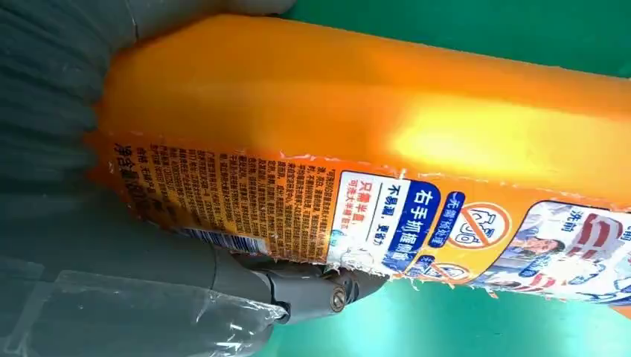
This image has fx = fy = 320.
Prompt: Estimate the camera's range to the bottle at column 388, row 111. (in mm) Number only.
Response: 77

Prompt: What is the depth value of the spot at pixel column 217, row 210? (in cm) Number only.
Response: 9

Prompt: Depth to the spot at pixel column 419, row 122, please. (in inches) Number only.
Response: 3

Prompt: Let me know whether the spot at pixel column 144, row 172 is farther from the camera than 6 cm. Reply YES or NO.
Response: YES

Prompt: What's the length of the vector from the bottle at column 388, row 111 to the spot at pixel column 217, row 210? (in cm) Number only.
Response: 6

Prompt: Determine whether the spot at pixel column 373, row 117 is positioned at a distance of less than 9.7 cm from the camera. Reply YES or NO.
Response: YES

